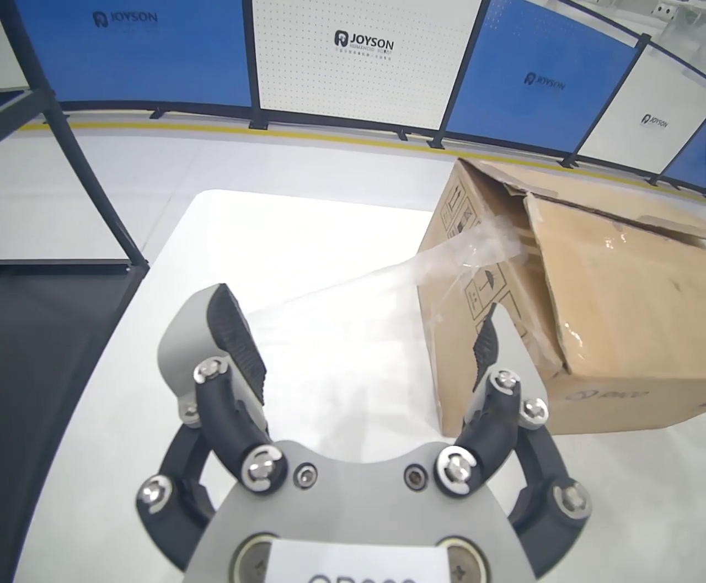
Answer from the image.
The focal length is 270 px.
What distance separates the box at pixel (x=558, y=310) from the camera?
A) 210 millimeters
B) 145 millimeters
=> B) 145 millimeters
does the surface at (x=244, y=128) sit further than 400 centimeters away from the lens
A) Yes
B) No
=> B) No
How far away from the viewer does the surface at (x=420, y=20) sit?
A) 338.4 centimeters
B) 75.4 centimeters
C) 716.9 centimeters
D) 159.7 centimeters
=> D) 159.7 centimeters
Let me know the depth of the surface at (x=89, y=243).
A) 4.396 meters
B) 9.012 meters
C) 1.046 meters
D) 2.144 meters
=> C) 1.046 meters
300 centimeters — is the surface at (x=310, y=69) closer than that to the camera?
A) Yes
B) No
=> A) Yes
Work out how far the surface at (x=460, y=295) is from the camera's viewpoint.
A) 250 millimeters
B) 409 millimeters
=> A) 250 millimeters
